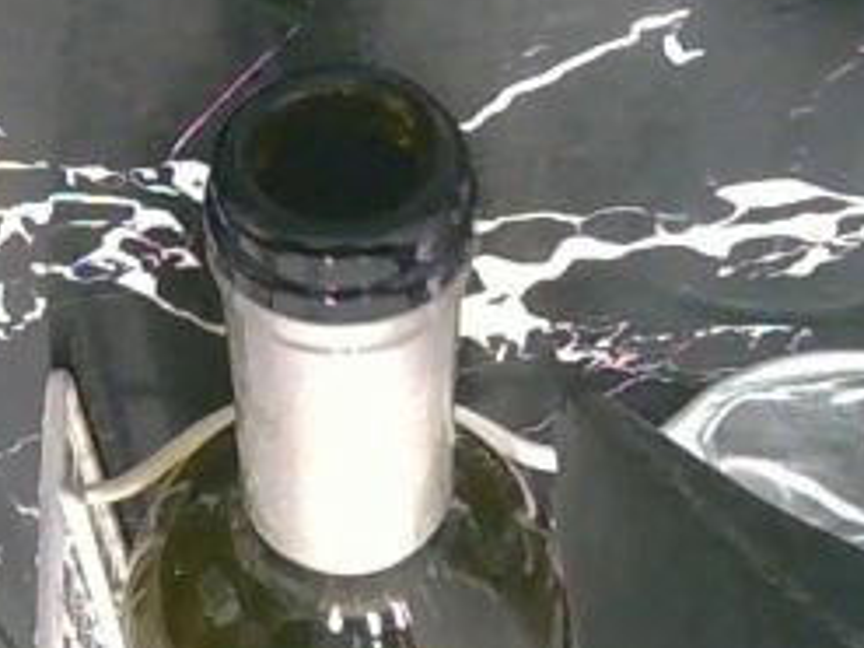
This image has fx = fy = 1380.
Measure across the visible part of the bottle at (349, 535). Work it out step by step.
True size ≈ 6.7 cm
Edge pixels: (127, 584), (527, 497)
Size in pixels = √((527 − 127)² + (584 − 497)²) = 409 px
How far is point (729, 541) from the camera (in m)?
0.099
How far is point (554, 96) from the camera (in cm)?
19.6
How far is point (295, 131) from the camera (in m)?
0.144
